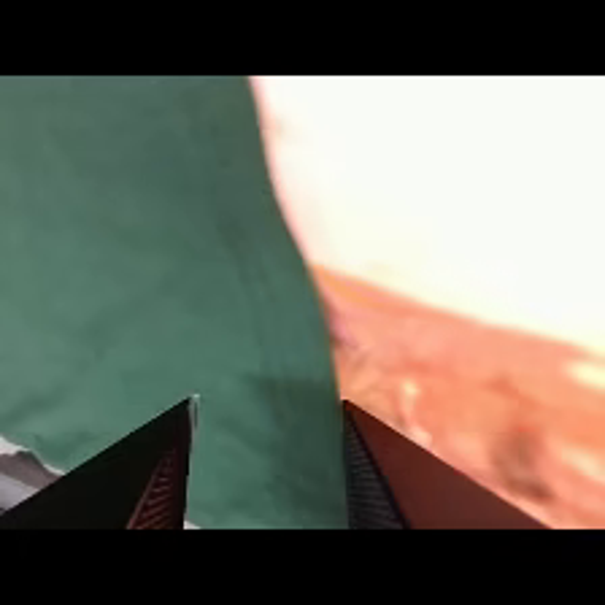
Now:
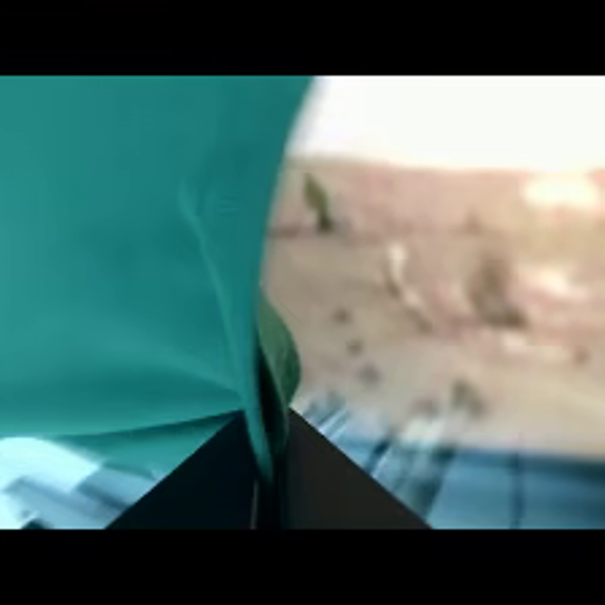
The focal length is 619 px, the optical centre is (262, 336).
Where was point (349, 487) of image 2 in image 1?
on the gripper
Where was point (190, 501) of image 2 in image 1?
on the gripper
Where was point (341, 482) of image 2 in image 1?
on the gripper
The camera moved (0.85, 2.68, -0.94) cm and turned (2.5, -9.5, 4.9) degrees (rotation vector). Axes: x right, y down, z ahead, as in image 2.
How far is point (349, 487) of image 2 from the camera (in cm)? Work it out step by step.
Same point in image 1: it moves with the camera, so can't triangulate
Depth: about 13.6 cm
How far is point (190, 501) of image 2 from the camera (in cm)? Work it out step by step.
Same point in image 1: it moves with the camera, so can't triangulate
Depth: about 12.9 cm
